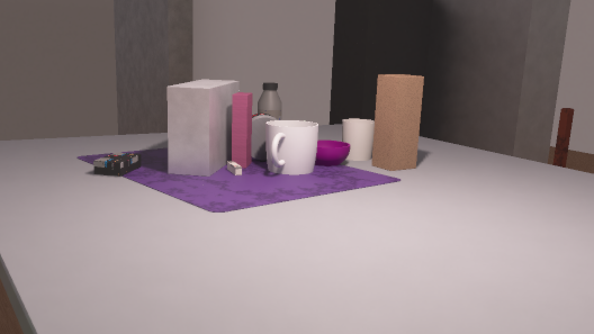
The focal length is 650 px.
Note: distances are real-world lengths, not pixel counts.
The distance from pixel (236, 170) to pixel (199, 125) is 0.095 m.
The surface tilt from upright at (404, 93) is 0 degrees.
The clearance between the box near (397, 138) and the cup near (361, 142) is 0.040 m.
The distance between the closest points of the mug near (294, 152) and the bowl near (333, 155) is 0.006 m.
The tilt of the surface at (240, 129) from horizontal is 90 degrees.
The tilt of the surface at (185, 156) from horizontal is 90 degrees.
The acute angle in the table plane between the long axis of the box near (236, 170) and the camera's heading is 22 degrees.
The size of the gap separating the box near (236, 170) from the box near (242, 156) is 0.012 m.
